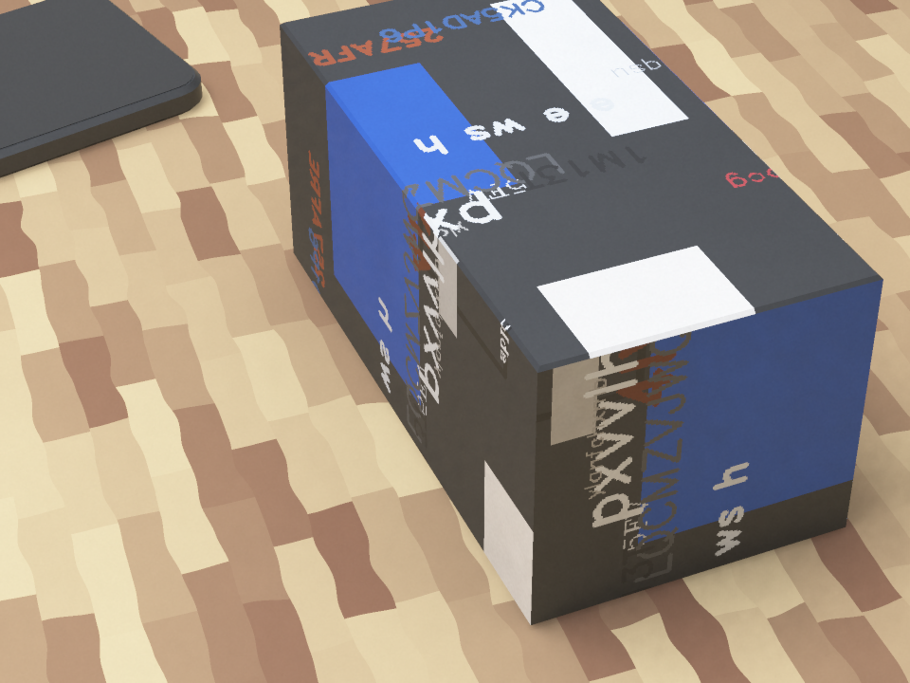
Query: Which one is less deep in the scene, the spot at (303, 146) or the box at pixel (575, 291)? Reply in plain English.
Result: The box at pixel (575, 291), it seems.
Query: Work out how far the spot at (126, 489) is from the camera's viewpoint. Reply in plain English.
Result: Estimated at 441 millimeters.
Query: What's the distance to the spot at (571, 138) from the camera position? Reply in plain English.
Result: Depth: 430 millimeters.
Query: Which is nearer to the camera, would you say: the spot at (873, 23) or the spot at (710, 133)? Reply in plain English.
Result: The nearer one is the spot at (710, 133).
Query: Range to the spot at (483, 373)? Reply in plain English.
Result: Somewhere near 397 millimeters.
